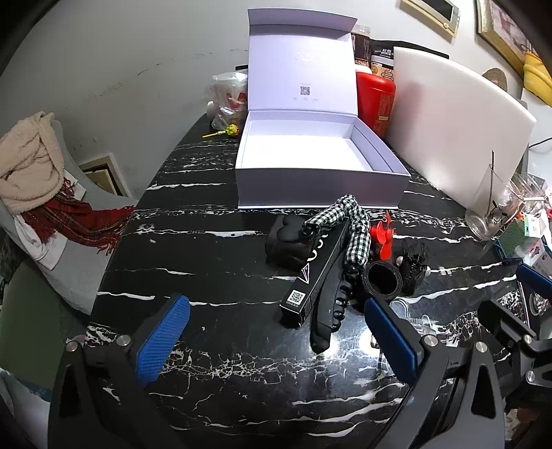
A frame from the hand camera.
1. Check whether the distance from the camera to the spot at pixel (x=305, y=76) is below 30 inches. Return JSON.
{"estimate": true}
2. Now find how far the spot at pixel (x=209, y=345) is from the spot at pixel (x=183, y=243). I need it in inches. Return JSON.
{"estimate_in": 4.7}
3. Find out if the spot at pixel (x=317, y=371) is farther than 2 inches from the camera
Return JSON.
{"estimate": true}
